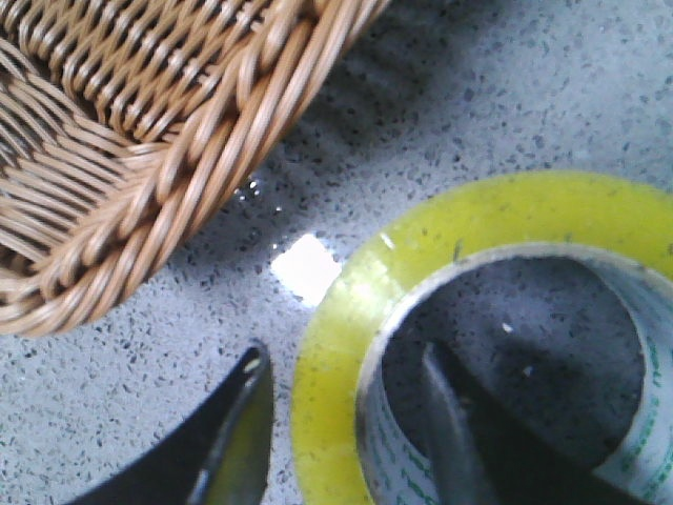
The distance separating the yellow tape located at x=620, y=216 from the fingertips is 7 cm.
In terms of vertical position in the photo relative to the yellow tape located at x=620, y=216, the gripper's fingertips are further down.
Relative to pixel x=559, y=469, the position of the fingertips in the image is higher.
